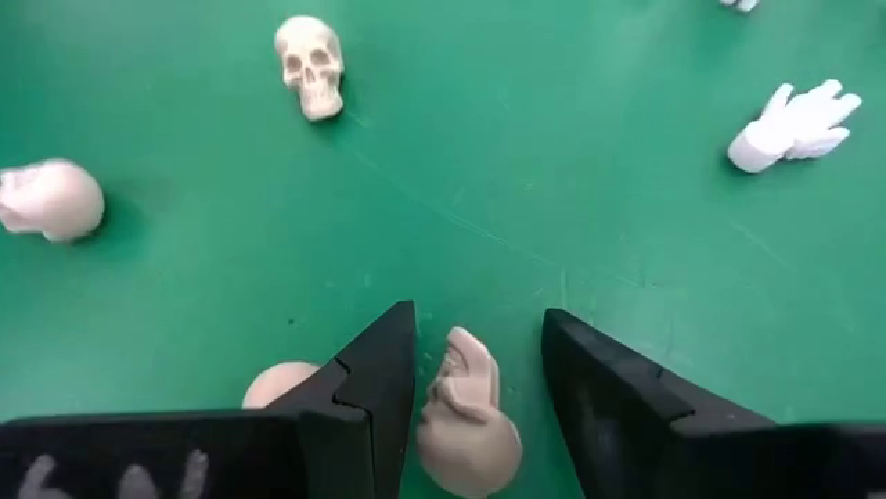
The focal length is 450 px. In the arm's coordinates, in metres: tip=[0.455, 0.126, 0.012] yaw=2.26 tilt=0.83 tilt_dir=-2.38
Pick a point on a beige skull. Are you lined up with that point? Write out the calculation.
Beige skull: pixel (464, 408)
Going straight down, the gripper lands at: (490, 327)
Error right in the picture ≈ -0.006 m
Error up in the picture ≈ -0.021 m
Picture right, in the arm's axes = (cos(yaw), sin(yaw)) = (cos(2.26), sin(2.26)) = (-0.636, 0.772)
Picture up, in the arm's axes = (-sin(yaw), cos(yaw)) = (-0.772, -0.636)
Move = error right * picture right + error up * picture up = -0.006 * (-0.636, 0.772) + (-0.021) * (-0.772, -0.636) = (0.020, 0.009) m
New position = tip + move = (0.455, 0.126) + (0.020, 0.009) = (0.475, 0.135) m
Length of the move = sqrt(0.020^2 + 0.009^2) = 0.022 m
Lined up (within 0.02 m)? 0.022 >= 0.02, so no
